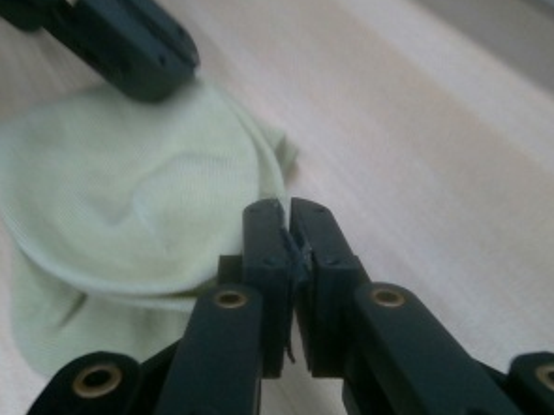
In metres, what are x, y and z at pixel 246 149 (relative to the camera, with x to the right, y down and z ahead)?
(-0.009, -0.017, 0.121)

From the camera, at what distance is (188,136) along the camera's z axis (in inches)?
5.18

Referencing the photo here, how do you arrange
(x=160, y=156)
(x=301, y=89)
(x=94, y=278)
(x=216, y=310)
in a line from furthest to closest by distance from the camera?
(x=301, y=89) > (x=160, y=156) > (x=94, y=278) > (x=216, y=310)

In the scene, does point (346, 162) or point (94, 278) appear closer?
point (94, 278)

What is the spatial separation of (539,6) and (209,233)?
0.539ft

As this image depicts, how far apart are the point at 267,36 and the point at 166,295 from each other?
0.122 m

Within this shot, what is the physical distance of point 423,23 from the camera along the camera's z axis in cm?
17.2

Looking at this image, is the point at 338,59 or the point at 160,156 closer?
the point at 160,156

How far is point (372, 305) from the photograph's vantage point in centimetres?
6.7

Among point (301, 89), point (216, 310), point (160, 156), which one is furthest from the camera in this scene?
point (301, 89)

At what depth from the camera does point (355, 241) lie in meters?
0.132

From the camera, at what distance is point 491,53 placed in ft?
0.535

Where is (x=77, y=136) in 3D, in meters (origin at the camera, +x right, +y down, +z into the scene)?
(-0.074, -0.026, 0.145)

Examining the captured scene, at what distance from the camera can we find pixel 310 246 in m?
0.078

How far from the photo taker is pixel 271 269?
7.3cm

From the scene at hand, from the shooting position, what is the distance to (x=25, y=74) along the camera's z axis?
0.172m

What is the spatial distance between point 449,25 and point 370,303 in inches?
5.82

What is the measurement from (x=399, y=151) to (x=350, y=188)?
2.3 centimetres

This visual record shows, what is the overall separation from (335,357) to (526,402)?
2.9 cm

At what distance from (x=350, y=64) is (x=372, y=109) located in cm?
2.4

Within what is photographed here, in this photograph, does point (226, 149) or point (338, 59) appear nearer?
point (226, 149)

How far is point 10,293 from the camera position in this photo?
12.8 cm

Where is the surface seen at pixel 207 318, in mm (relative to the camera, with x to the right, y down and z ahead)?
(-11, 17, 62)
